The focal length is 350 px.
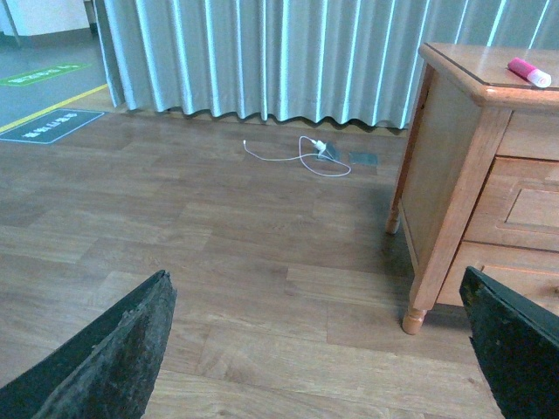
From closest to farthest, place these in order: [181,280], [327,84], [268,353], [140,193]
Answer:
[268,353], [181,280], [140,193], [327,84]

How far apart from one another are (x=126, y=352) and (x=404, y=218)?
2.891ft

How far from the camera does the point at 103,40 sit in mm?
1653

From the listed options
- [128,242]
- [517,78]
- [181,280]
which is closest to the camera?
[517,78]

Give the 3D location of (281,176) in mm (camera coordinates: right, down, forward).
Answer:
(8, -142, 1318)

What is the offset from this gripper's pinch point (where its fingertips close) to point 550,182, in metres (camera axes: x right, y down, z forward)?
(0.381, -0.067, 0.395)

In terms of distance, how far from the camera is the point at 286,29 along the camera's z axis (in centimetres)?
152.7

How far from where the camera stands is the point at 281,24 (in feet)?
4.953

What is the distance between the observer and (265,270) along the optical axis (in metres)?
0.898

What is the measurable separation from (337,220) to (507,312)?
1.023m

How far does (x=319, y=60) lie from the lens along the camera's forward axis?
1.591 meters

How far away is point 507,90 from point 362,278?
21.99 inches

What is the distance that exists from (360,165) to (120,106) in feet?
4.434

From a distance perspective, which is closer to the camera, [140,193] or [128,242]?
[128,242]

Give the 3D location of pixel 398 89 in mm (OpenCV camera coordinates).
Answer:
(572, -601, 1667)

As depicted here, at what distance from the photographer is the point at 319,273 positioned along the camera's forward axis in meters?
0.895

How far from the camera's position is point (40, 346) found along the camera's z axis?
68.9 centimetres

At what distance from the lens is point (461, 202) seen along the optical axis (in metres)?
0.530

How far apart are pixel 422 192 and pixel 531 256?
0.230 metres

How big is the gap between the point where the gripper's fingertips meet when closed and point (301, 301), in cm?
73.5

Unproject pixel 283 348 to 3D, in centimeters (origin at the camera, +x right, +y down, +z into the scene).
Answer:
(0.8, 27.2, 70.3)

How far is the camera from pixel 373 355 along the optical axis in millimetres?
693

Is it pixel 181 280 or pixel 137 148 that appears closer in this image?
pixel 181 280

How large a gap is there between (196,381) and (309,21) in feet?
4.923

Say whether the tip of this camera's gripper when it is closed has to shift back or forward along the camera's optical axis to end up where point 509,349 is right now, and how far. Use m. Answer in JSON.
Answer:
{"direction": "back", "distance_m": 0.023}

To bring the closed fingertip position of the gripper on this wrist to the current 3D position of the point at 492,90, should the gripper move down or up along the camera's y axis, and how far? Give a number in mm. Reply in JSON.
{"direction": "up", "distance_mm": 177}
